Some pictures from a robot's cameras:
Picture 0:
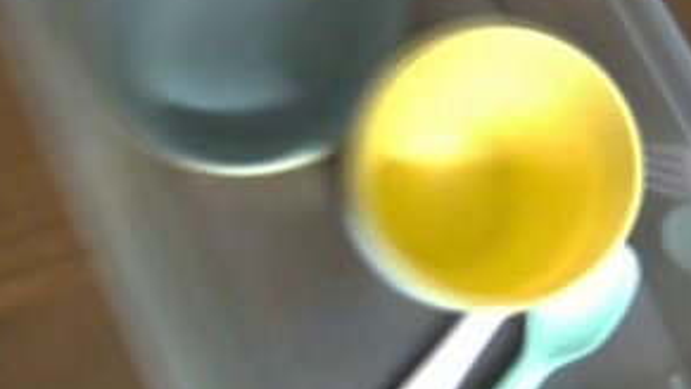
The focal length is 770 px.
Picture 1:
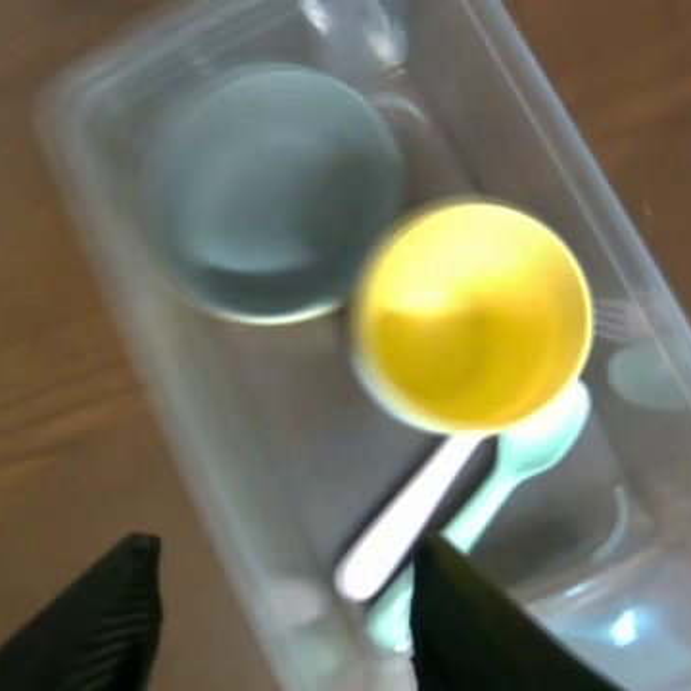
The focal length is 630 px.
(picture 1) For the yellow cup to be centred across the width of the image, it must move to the left.
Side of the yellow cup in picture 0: right.
